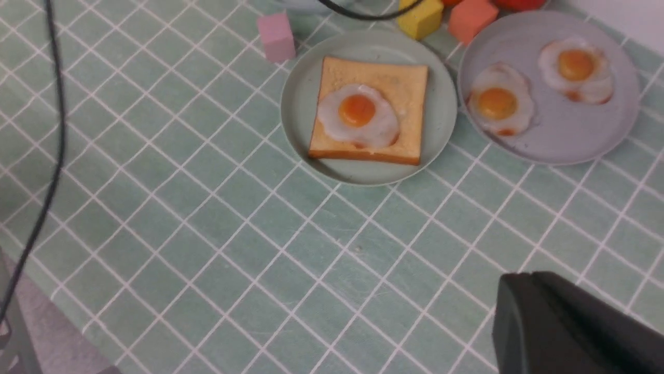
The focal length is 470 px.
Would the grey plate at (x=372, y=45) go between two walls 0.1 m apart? No
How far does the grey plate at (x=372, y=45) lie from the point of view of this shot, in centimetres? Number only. 54.2
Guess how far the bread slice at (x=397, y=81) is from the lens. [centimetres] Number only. 51.0
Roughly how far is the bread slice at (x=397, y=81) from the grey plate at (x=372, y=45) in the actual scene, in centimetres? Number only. 6.4
